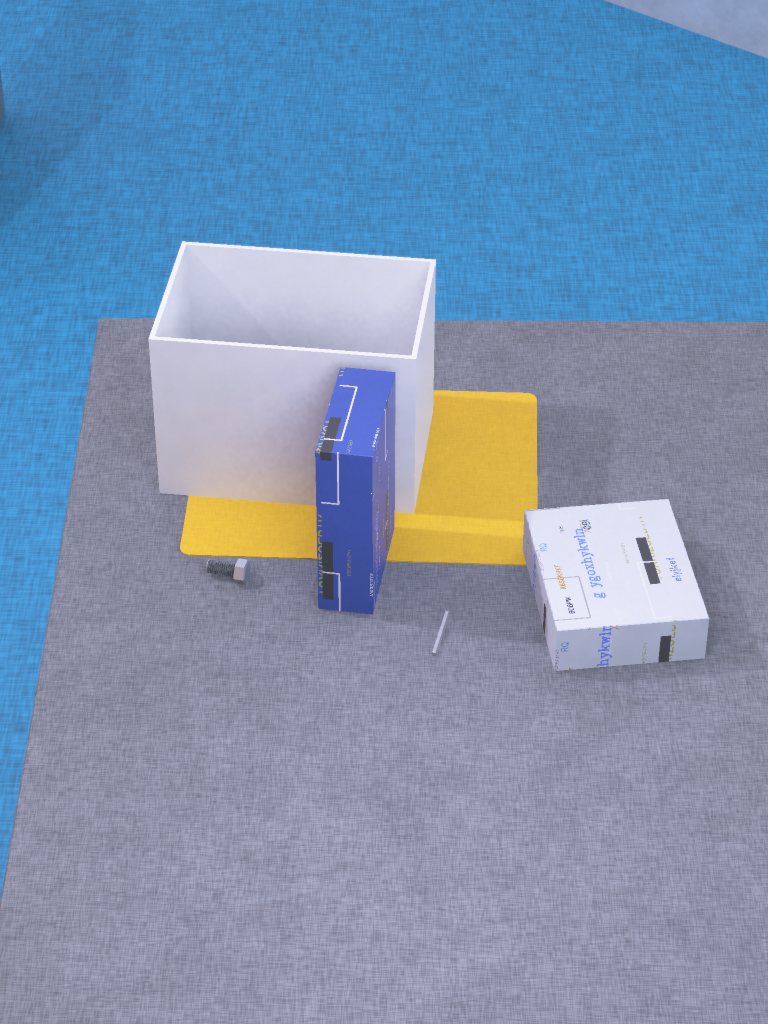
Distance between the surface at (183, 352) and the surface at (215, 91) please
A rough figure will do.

2.7 m.

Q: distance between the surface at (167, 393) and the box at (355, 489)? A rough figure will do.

0.3 m.

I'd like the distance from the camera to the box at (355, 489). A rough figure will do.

2.6 m.

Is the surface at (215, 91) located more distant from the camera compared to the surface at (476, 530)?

Yes.

